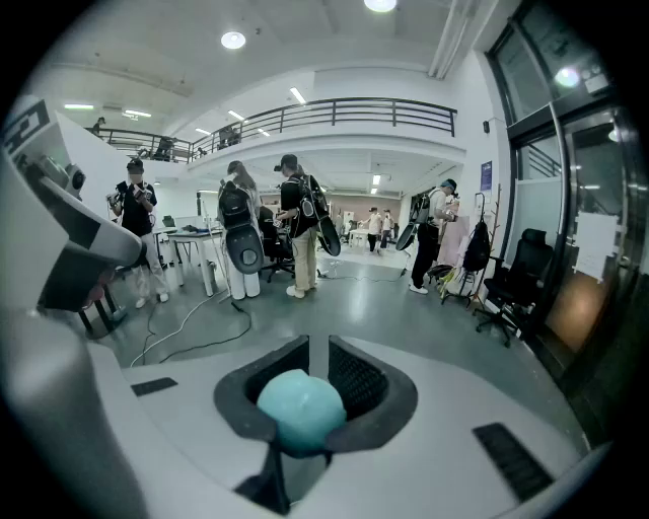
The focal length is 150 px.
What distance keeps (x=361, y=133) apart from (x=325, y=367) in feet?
11.34

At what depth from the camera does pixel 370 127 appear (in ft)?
7.54

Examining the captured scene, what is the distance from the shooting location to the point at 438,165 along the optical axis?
2.91 meters

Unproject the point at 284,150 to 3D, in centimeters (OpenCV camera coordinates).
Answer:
(-88.7, -238.7, 291.5)

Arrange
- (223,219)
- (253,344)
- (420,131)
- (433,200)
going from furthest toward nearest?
(420,131) → (433,200) → (223,219) → (253,344)

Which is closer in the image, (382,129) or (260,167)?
(382,129)

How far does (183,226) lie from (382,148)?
3484 millimetres

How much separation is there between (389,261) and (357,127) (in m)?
3.03

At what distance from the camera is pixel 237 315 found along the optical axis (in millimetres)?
1351

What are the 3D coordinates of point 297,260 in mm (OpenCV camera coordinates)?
(-290, 14, 1623)

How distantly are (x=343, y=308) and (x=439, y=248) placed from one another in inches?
80.43

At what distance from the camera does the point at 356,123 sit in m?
2.36

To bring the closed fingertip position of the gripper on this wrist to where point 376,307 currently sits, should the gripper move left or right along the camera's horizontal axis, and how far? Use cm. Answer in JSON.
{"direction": "right", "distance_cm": 60.1}

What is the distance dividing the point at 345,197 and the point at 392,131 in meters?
3.07

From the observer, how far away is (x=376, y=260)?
142.51 inches

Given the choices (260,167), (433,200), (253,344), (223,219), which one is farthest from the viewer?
(260,167)

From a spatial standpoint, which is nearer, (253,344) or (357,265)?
(253,344)

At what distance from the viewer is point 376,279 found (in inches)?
97.48

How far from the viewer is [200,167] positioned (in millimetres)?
3727

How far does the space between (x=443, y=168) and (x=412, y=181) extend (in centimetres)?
150.7

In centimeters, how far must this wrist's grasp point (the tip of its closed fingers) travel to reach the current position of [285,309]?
156.5

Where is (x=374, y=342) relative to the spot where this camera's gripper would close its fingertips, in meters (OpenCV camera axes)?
(0.424, 0.645, 1.050)

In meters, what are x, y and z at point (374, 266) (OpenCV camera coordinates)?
(1.063, 0.158, 3.168)

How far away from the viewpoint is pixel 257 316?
137.2cm

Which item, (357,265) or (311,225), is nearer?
(311,225)

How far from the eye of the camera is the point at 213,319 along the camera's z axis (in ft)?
4.06

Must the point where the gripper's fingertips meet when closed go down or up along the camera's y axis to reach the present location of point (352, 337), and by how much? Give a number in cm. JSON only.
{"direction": "down", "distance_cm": 61.4}
